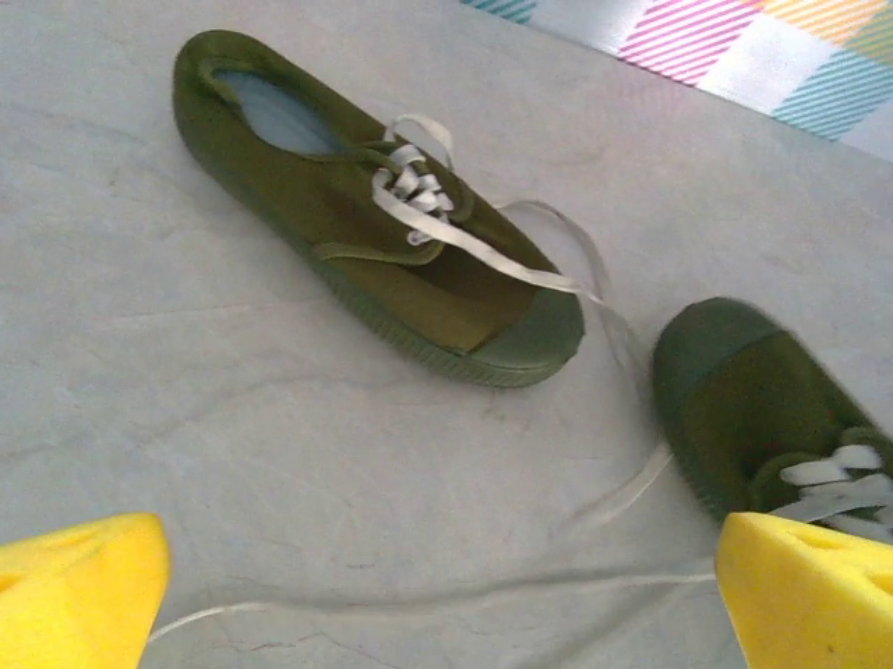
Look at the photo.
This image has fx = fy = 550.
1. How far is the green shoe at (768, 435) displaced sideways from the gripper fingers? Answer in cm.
right by 17cm
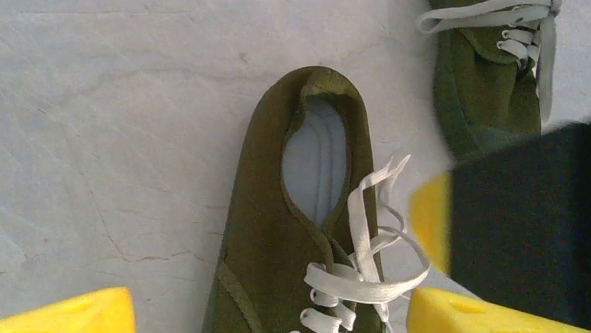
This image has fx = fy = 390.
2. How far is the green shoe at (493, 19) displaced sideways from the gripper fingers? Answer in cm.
right by 18cm
